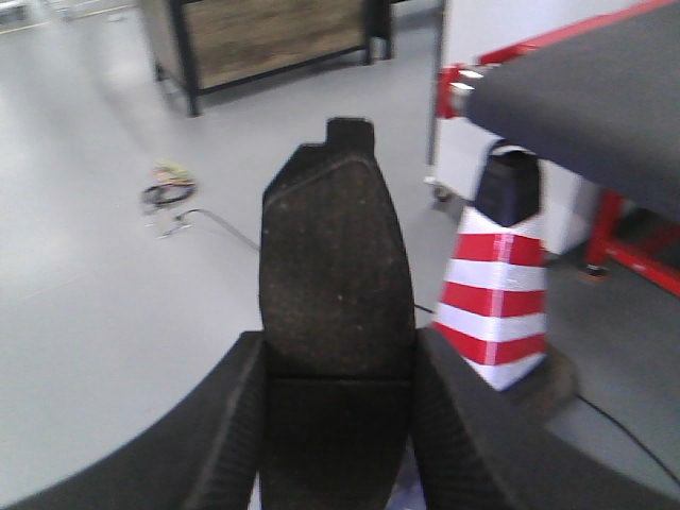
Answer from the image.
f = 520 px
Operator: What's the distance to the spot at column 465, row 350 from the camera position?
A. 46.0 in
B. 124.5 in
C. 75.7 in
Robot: A.
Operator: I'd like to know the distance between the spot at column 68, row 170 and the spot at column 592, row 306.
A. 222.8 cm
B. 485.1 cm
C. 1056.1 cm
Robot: A.
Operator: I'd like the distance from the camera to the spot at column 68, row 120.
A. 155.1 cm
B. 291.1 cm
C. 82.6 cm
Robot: B.
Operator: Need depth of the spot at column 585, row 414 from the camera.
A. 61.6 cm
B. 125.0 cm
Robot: B.
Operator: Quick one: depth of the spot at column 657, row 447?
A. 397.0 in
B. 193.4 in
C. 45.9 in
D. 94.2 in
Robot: C.
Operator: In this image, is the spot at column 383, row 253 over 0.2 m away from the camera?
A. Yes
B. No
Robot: B.
